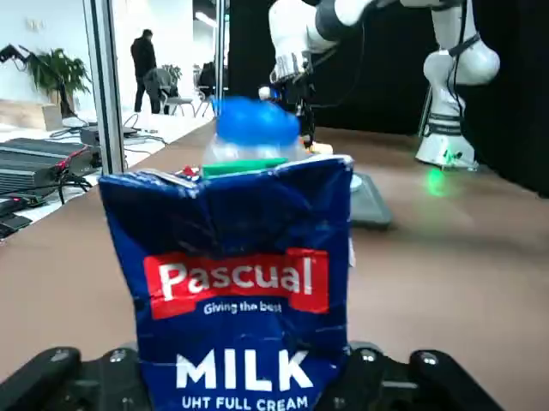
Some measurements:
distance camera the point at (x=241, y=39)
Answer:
1.761 m.
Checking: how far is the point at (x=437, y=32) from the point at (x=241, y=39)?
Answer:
1.050 m.
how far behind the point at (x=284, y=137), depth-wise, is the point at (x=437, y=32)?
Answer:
0.819 m.
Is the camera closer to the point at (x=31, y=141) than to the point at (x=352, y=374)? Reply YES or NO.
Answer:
NO.
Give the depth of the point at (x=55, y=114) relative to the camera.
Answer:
1.317 m.
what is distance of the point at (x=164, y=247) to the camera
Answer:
0.083 m.
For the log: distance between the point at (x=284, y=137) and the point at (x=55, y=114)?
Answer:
1.438 m.
